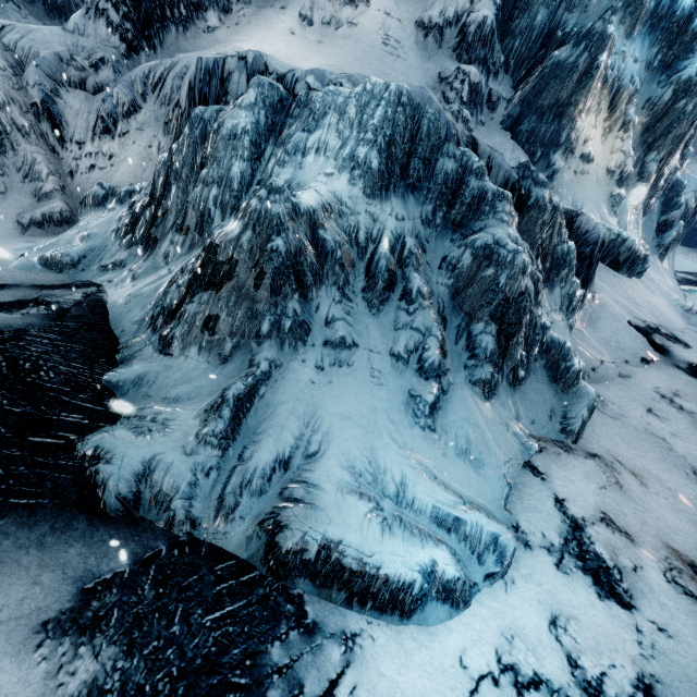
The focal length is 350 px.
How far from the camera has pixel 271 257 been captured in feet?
17.4

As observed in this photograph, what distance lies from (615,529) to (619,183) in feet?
58.3

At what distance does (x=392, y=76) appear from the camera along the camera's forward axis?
14.0 meters

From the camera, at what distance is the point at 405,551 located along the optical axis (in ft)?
12.8

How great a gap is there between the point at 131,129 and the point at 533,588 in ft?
45.8

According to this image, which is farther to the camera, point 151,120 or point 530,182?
point 151,120

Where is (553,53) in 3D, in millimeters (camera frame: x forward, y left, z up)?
(15289, -9006, 12924)

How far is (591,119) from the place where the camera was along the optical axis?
15.9m

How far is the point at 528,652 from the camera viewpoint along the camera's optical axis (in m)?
4.00

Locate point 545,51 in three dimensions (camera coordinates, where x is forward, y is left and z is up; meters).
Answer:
(16.23, -9.16, 13.82)

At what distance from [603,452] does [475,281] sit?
4431 mm

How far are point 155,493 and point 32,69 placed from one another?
40.9 feet

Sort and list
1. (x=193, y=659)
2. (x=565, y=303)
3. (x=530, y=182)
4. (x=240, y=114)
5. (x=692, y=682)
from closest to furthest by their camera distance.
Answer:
(x=193, y=659) < (x=692, y=682) < (x=240, y=114) < (x=530, y=182) < (x=565, y=303)

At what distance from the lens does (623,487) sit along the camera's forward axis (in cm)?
634

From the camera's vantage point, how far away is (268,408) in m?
5.11

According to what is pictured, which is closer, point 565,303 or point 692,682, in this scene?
point 692,682

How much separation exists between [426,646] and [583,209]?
17.7 meters

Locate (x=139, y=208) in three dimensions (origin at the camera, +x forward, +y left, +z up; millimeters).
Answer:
(8273, 4951, 3322)

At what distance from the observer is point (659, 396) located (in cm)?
938

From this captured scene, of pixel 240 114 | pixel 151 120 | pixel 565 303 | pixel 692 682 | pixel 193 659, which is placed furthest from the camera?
pixel 151 120

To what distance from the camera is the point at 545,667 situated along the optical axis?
3918mm

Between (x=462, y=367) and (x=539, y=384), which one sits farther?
(x=539, y=384)

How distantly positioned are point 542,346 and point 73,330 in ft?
29.7
